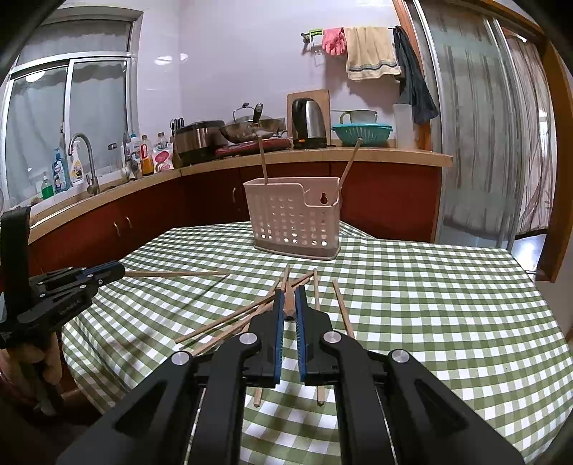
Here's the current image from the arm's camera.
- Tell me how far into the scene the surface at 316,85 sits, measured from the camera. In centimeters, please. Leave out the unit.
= 103.6
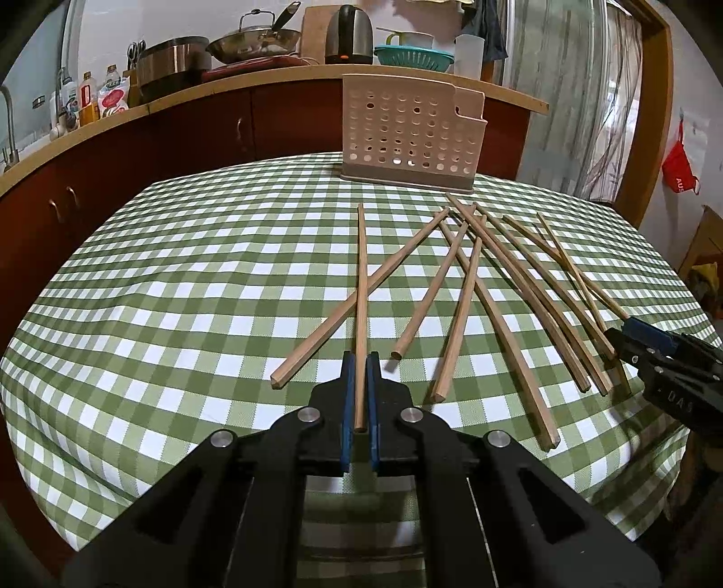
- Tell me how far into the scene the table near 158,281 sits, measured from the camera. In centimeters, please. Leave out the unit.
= 18.4
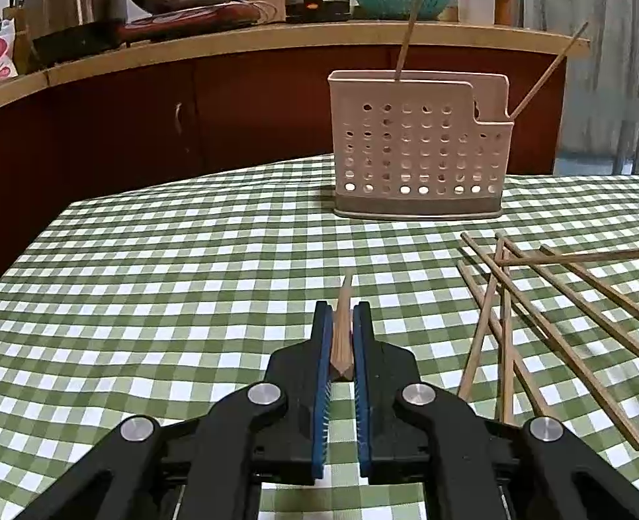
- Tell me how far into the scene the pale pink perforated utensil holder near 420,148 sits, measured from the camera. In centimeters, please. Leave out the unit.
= 37.3
